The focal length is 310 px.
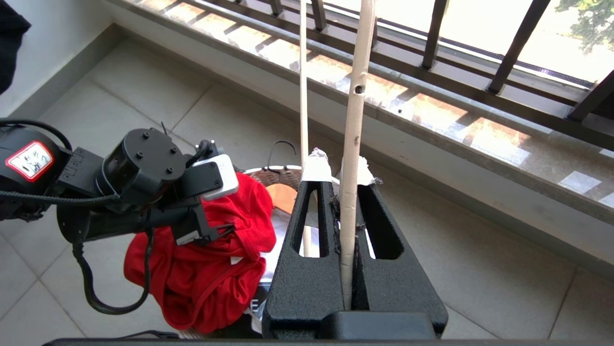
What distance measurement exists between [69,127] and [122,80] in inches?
10.62

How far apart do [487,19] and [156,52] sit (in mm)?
1207

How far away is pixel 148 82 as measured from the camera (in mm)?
1207

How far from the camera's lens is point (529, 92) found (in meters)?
0.52

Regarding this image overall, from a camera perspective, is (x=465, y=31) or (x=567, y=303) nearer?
(x=465, y=31)

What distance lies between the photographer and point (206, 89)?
3.693 feet

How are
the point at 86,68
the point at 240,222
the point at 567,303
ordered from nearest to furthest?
the point at 240,222, the point at 567,303, the point at 86,68

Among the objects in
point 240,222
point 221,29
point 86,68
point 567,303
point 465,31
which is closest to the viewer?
point 240,222

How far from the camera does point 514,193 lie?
0.60 metres

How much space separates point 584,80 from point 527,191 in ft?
0.66

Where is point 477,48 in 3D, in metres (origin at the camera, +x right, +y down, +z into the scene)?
(0.308, -0.227, 0.562)

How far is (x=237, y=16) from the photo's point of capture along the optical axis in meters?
0.82

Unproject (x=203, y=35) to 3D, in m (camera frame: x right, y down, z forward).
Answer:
(-0.284, -0.380, 0.854)

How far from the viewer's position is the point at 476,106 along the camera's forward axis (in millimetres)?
574

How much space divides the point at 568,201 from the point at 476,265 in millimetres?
280

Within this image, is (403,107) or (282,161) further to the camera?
(282,161)

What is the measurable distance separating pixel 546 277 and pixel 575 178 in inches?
11.77

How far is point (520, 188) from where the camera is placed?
57.1cm

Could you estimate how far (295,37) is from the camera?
745mm

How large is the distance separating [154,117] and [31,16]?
0.55m

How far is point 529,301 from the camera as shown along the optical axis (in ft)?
2.19

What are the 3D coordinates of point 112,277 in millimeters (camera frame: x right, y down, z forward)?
(-570, 300, 908)

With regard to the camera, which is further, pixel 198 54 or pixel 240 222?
pixel 198 54
